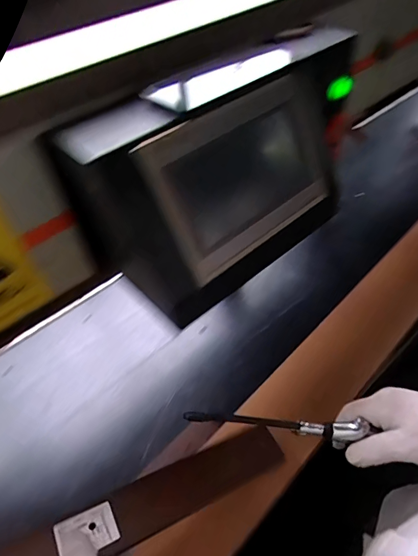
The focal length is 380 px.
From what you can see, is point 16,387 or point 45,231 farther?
point 16,387

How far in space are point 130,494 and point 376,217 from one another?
0.887 m

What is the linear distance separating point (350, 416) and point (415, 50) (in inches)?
28.32

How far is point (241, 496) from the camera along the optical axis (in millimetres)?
508

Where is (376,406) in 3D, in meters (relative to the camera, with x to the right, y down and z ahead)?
(0.194, 0.149, 0.443)

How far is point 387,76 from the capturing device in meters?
0.796

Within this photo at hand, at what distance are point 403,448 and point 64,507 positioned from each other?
47.4cm

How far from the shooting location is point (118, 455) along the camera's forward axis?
24.59 inches

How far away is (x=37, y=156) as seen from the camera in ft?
1.230

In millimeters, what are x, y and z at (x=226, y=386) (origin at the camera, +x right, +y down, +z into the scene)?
(32, 198, 695)

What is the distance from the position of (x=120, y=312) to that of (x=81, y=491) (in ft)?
1.057

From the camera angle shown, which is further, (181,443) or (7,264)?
(181,443)

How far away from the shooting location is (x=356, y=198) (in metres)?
0.974

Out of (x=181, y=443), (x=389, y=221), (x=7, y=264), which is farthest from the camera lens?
(x=389, y=221)

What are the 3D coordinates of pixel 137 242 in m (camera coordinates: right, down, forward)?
(-0.070, -0.035, 0.377)

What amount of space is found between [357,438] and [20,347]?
2.122 ft

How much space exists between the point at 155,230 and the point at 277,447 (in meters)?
0.351

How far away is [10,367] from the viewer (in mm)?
748

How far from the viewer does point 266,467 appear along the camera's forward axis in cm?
51.6

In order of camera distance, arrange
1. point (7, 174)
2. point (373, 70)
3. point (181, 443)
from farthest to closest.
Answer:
point (373, 70)
point (181, 443)
point (7, 174)

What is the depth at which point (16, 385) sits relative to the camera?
728 millimetres

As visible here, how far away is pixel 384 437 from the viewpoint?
1.389 feet

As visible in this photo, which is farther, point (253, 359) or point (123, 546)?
point (253, 359)
